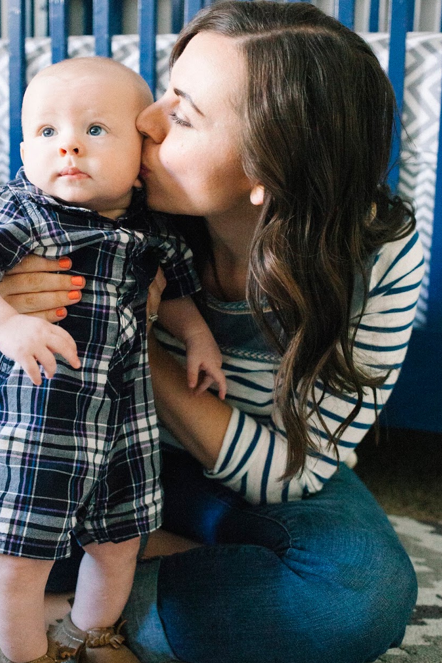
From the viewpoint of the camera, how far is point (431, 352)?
122 centimetres

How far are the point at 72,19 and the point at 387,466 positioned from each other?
1.89 m

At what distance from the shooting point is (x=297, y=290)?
0.83 m

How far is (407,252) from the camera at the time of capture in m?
0.95

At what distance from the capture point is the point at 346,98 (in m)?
0.81

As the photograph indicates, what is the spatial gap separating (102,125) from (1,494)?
386 mm

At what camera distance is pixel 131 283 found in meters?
0.79

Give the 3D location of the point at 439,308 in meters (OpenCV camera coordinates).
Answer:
(0.35, -0.04, 1.21)

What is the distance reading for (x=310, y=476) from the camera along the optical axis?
95 cm

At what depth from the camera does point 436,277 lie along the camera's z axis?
3.93 feet

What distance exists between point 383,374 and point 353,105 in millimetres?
338

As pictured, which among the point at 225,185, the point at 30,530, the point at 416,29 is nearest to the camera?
the point at 30,530

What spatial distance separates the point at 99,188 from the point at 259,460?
1.30ft

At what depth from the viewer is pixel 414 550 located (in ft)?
3.90

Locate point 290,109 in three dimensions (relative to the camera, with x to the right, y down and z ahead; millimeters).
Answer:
(74, -238, 785)

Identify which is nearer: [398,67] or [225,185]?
[225,185]

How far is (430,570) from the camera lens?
3.69ft

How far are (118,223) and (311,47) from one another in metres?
0.28

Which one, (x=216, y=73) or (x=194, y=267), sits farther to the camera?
(x=194, y=267)

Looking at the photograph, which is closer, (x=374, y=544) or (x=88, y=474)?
(x=88, y=474)

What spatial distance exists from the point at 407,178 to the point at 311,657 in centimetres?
81

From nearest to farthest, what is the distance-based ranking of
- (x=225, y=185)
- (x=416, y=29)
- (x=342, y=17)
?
(x=225, y=185) → (x=342, y=17) → (x=416, y=29)

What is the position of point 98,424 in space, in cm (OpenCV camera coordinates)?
(-12, 9, 74)
